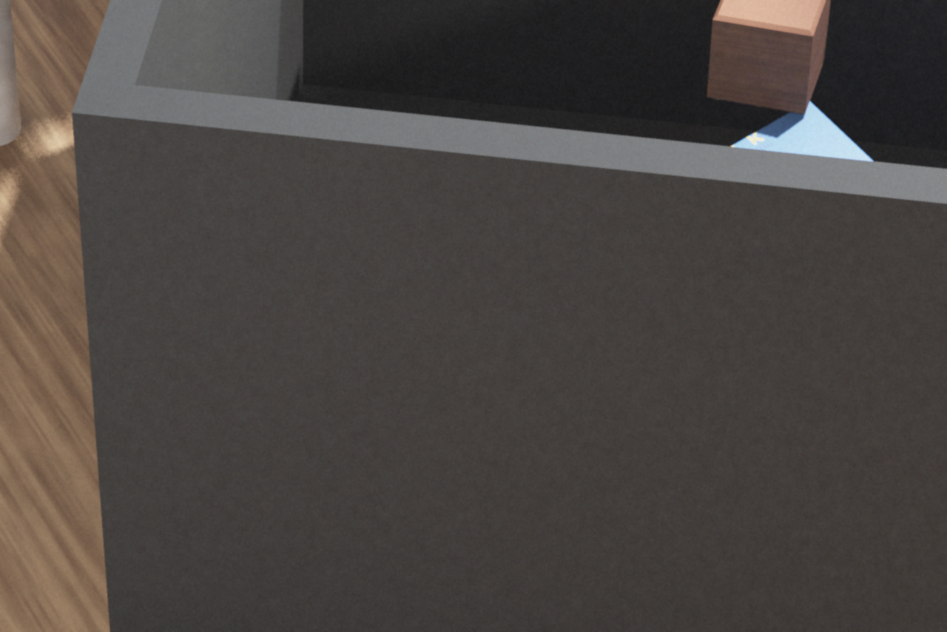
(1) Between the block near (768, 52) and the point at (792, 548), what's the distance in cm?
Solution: Straight line: 21.3 cm.
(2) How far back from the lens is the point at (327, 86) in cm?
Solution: That's 111.3 cm.
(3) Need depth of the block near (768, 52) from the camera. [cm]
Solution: It's 98.4 cm away.
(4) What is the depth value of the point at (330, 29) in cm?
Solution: The depth is 109.4 cm.
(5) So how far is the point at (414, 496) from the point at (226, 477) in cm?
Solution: 5.5 cm or so.
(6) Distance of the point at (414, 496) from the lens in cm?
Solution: Its depth is about 84.1 cm.
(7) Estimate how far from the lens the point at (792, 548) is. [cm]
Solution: Approximately 83.7 cm.
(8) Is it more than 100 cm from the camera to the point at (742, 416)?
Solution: No.
